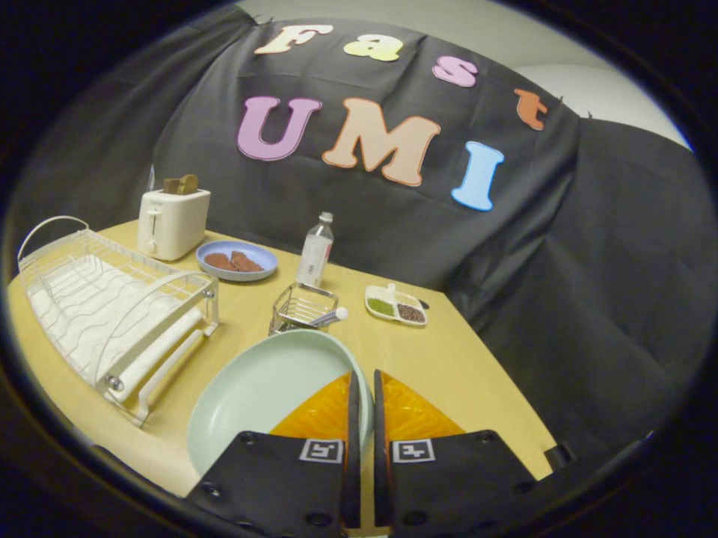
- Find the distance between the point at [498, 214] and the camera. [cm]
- 79.2 cm.
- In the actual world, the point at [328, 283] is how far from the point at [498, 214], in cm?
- 68.0 cm.
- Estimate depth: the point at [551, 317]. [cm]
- 71.6 cm.
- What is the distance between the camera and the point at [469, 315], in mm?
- 945 mm.
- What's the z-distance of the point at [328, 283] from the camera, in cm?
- 63.8 cm.
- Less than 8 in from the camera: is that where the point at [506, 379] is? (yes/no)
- No.
